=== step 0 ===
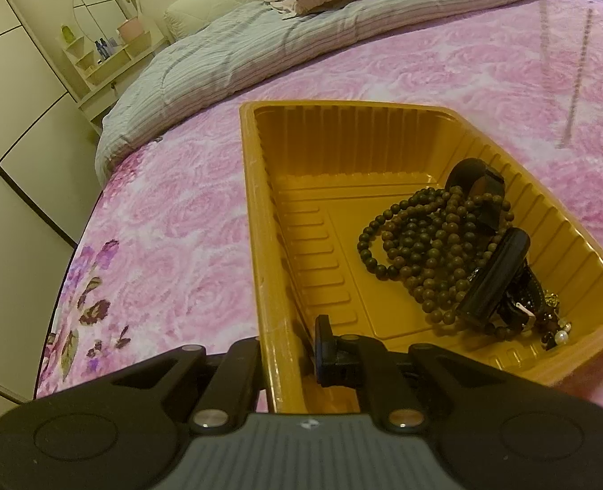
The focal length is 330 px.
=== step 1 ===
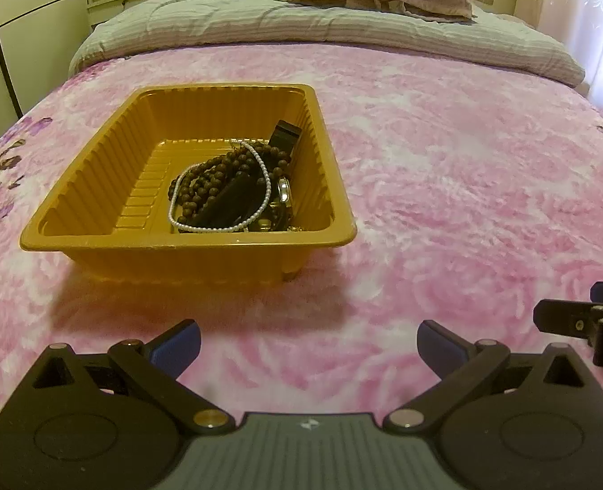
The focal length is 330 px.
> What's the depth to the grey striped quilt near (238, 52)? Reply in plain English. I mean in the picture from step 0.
Estimated at 62.4 centimetres.
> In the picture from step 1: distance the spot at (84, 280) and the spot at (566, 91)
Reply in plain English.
It's about 116.3 centimetres.
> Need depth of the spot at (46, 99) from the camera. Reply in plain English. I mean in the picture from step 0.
Roughly 138.7 centimetres from the viewpoint.
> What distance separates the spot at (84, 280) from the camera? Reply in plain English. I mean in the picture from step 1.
Roughly 21.4 centimetres.
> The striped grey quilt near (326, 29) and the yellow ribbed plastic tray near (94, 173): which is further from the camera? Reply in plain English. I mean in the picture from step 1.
The striped grey quilt is further away.
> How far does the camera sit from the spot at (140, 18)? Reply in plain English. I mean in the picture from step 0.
Looks like 147.8 centimetres.
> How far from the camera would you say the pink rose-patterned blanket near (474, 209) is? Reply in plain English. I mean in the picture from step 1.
Approximately 30.2 centimetres.
